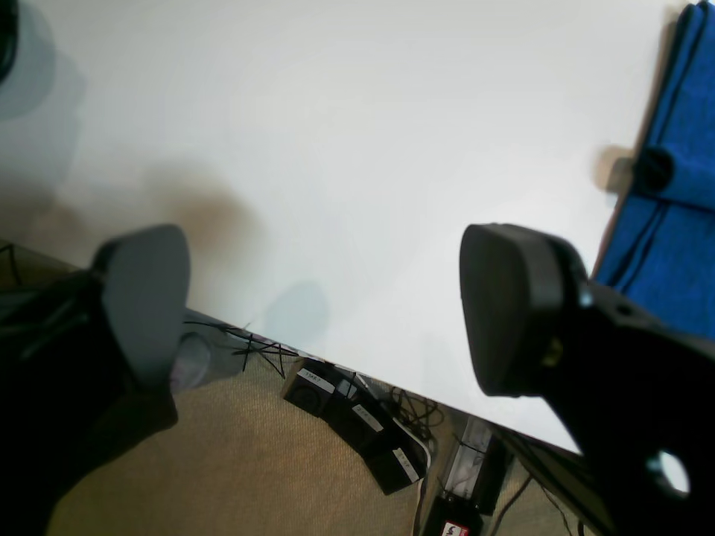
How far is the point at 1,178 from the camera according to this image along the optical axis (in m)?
0.206

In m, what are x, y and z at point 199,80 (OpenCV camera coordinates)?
(-0.085, -0.101, 0.212)

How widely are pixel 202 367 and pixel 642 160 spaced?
894 millimetres

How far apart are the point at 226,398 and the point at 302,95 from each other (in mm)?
855

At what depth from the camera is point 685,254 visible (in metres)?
0.215

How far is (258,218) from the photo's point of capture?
0.697ft

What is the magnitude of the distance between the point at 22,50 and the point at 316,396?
0.817 meters

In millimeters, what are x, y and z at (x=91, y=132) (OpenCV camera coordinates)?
(-144, -73, 209)

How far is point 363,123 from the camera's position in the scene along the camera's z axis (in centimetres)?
21.5

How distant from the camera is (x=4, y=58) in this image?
18.6cm

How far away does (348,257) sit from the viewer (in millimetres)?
214

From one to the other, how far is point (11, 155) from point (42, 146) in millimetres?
18

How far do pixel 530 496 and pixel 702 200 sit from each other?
3.036 feet

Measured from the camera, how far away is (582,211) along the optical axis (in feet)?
0.711

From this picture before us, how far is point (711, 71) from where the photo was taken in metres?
0.219

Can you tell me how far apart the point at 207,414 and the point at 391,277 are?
86.3cm

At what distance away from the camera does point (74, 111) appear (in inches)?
8.21

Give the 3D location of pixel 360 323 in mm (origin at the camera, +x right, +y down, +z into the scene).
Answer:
(1, 29, 213)
